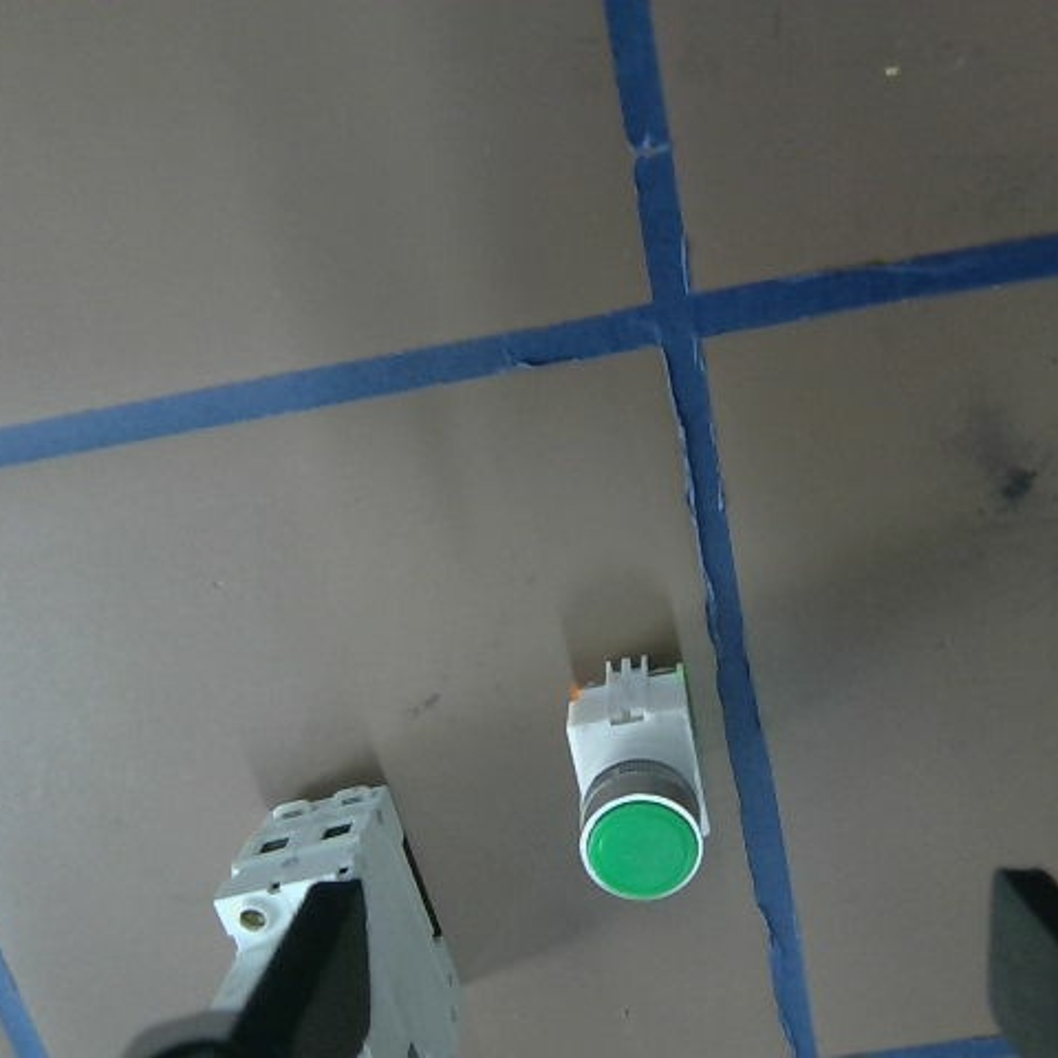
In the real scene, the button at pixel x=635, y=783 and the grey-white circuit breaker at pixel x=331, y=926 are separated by 10.5 centimeters, point to point.
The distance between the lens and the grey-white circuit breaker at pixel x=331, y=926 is 12.9 centimeters.
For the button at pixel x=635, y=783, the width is 3.0 centimeters.
